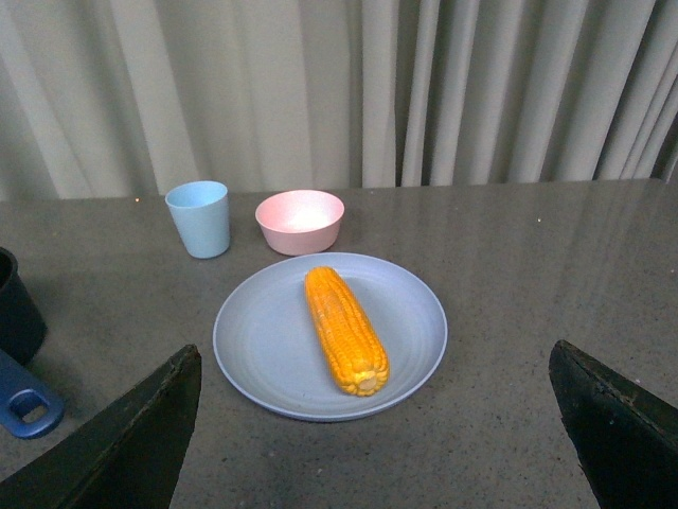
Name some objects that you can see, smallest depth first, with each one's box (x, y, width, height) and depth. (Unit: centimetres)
- blue handled pan: [0, 247, 64, 192], 27.2 cm
- yellow corn cob: [305, 266, 84, 131], 34.5 cm
- light gray plate: [213, 252, 234, 169], 42.1 cm
- light blue cup: [165, 180, 65, 79], 50.5 cm
- pink bowl: [255, 190, 89, 66], 61.4 cm
- white curtain: [0, 0, 678, 200], 63.5 cm

